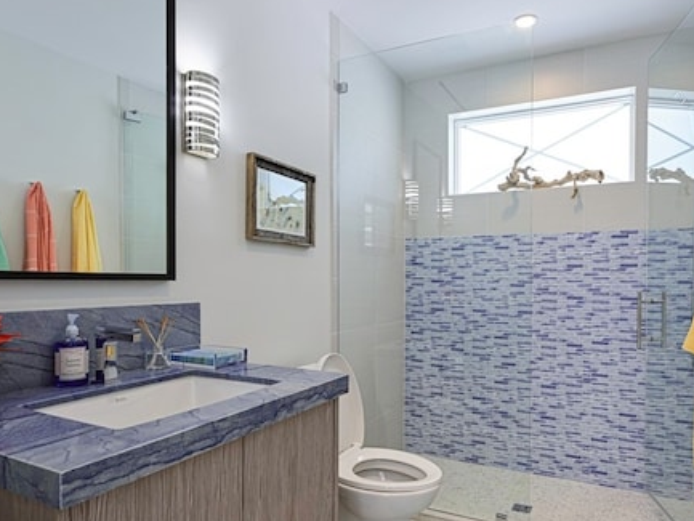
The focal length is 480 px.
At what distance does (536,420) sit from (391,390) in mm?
931

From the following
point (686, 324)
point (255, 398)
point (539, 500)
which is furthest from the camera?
point (539, 500)

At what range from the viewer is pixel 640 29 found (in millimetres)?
2494

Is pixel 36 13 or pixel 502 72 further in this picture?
pixel 502 72

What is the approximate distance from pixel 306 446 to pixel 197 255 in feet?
2.63

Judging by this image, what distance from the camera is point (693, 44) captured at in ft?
6.76

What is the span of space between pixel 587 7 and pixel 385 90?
1.10 meters

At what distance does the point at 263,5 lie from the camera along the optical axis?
84.3 inches

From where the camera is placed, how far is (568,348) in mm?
2687

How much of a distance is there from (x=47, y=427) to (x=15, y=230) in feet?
1.83

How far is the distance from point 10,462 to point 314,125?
6.30 feet

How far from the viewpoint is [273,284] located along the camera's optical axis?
211 cm

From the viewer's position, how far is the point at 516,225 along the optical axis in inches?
96.6

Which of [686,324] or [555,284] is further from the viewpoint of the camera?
[555,284]

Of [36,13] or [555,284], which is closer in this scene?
[36,13]

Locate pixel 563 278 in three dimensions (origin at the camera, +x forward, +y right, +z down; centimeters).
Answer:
(272, 131, 11)

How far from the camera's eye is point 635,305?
2513 mm

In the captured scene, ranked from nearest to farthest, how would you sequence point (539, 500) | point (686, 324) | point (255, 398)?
point (255, 398) < point (686, 324) < point (539, 500)

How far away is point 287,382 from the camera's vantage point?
1413mm

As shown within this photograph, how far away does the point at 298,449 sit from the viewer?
1.35m

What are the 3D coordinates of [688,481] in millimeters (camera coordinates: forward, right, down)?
(2006, 1615, 1046)

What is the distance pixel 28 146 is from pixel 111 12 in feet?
1.70

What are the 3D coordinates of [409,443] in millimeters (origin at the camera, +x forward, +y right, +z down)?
(2718, 376, 1081)
